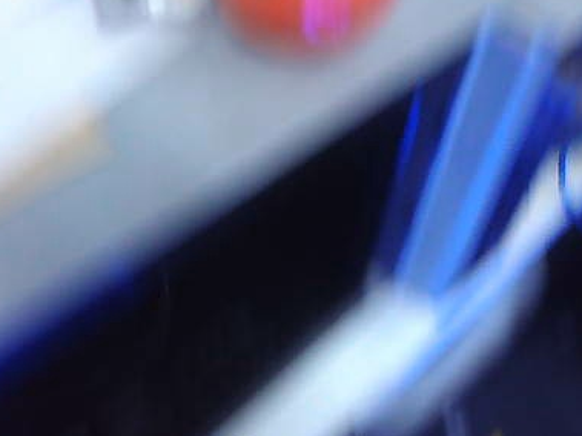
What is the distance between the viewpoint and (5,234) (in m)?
0.20

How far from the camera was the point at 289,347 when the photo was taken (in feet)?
1.40

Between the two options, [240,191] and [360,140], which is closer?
[240,191]

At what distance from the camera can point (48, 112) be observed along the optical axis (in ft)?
0.78

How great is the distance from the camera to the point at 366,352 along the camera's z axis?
1.521 feet

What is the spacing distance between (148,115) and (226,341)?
21.1cm

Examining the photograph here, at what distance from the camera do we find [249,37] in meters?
0.28

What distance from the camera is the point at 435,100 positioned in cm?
33.3

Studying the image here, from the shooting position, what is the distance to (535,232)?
0.59m

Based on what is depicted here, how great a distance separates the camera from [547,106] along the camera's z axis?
1.164 ft

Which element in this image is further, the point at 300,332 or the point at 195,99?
the point at 300,332

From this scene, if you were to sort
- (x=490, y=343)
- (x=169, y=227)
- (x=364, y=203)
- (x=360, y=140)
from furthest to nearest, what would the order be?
1. (x=490, y=343)
2. (x=364, y=203)
3. (x=360, y=140)
4. (x=169, y=227)

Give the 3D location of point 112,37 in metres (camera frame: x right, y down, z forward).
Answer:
(-0.070, -0.071, 0.270)

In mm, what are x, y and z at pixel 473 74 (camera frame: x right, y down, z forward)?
(89, -70, 335)

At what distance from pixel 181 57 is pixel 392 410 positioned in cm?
53.5

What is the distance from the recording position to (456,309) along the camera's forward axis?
0.50m

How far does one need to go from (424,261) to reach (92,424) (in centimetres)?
22.1

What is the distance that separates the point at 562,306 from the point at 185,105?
26.65 inches

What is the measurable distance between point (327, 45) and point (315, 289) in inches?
8.74

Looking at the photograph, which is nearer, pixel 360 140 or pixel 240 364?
pixel 360 140

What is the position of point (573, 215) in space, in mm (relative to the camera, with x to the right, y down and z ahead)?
(257, -2, 635)

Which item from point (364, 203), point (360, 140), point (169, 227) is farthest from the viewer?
point (364, 203)

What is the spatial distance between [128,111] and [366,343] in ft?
0.90
